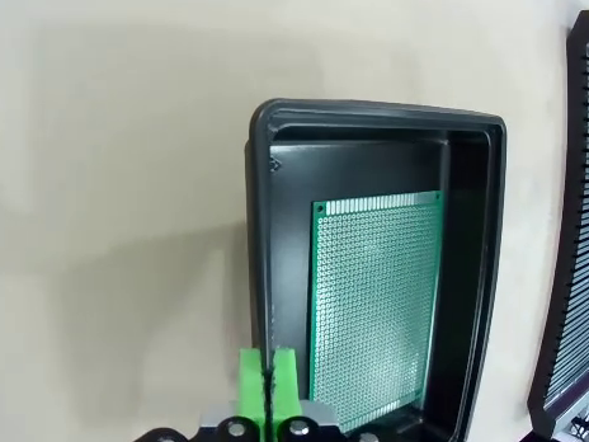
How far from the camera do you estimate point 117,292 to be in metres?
0.200

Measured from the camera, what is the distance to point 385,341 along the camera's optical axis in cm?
20.5

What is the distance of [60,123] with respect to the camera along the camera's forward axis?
0.174 m

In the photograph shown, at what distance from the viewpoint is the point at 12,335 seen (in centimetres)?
17.5

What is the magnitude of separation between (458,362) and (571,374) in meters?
0.406

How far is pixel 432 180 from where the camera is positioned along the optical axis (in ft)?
0.660

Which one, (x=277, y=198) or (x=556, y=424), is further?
(x=556, y=424)

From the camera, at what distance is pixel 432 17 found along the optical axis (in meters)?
0.279

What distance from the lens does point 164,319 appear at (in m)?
0.216

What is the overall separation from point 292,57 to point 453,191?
0.346 feet

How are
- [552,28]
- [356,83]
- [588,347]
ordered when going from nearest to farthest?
1. [356,83]
2. [552,28]
3. [588,347]

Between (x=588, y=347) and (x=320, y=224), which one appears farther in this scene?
(x=588, y=347)

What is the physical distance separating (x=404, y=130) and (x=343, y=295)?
7.1 cm

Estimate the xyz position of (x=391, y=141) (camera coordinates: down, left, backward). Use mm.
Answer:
(-33, -40, -185)

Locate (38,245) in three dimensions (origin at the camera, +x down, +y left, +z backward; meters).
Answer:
(0.010, 0.110, -0.177)

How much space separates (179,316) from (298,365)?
0.071 metres

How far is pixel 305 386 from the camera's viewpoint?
18.8cm

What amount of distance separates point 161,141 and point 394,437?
6.21 inches

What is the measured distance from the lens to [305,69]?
0.768ft

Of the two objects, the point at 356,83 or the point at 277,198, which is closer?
the point at 277,198

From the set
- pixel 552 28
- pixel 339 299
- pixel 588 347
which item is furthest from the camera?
pixel 588 347

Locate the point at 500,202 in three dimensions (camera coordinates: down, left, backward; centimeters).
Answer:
(-0.9, -9.4, -19.4)

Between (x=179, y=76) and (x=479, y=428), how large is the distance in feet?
1.416
